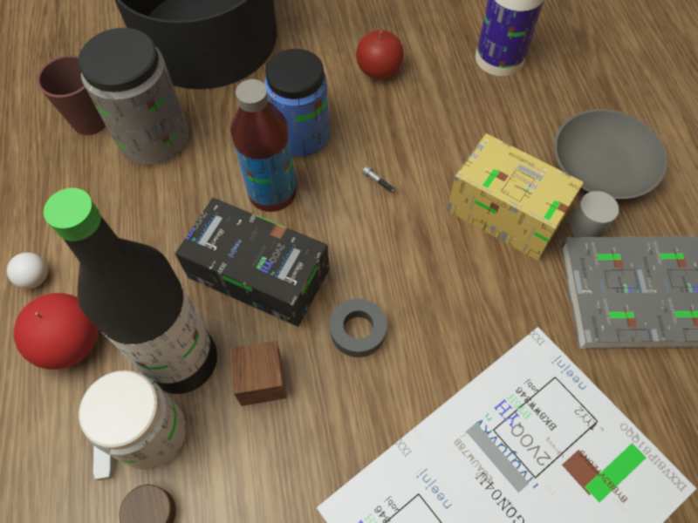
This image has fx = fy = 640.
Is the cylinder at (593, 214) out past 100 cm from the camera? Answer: No
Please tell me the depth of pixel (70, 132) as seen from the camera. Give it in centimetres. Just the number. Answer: 81.7
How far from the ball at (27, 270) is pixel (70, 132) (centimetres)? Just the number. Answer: 21.9
